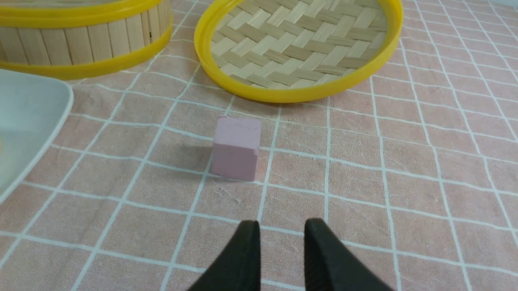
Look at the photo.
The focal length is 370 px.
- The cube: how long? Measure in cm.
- around 4.7 cm
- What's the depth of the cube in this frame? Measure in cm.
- Around 26.5 cm.
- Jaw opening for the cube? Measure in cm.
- Approximately 3.3 cm.
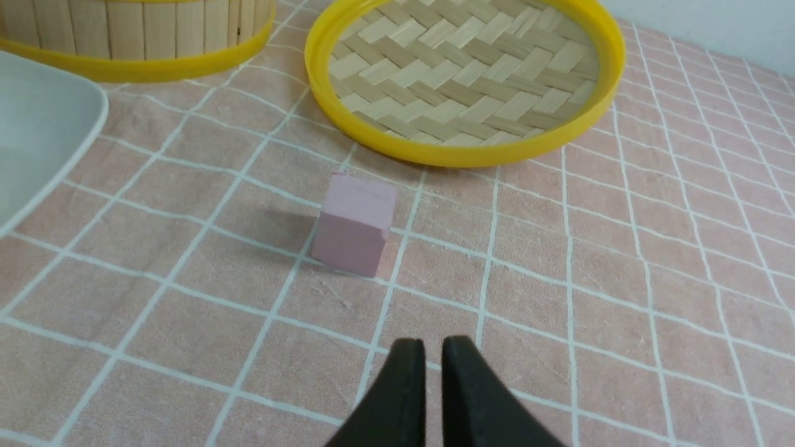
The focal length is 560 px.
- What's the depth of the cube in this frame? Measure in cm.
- Around 26.1 cm.
